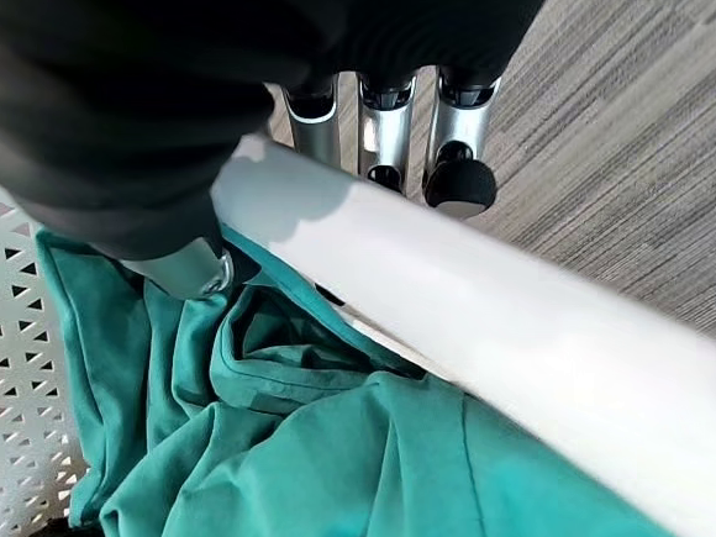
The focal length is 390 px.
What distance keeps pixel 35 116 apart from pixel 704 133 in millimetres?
743

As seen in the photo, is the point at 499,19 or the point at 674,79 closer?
the point at 499,19

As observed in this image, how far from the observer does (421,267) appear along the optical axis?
0.267ft

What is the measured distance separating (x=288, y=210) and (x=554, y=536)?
0.09 metres

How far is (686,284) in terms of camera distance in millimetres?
538

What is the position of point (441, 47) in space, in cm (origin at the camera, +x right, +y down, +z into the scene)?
(1.7, -4.6, 8.5)

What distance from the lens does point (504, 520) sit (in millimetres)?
84

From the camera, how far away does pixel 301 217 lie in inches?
3.42

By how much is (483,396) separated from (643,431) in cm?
2.7

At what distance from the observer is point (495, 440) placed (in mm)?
88

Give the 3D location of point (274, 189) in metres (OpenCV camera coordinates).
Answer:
(-0.019, -0.018, 0.090)

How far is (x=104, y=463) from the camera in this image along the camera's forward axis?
13.4cm

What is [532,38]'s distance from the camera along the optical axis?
2.485 feet

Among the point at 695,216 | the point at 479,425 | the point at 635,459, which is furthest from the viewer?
the point at 695,216

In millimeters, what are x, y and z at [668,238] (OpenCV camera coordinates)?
(430, -41, 562)

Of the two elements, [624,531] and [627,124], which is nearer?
[624,531]

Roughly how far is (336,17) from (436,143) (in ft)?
0.25

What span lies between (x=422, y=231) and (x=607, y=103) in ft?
2.40

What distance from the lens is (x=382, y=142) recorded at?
129 mm

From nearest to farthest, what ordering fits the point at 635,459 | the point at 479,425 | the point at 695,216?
the point at 635,459, the point at 479,425, the point at 695,216

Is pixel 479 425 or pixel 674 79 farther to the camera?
pixel 674 79

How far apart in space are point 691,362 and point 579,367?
0.02 m

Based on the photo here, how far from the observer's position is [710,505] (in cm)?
6.2
